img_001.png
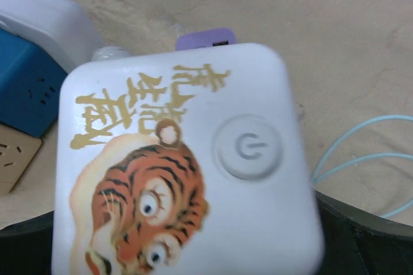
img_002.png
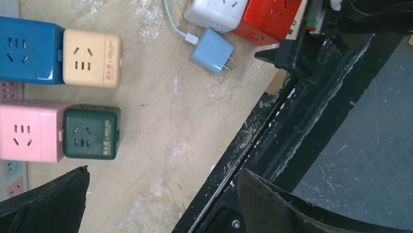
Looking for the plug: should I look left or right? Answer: left
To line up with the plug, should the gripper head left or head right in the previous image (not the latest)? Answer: left
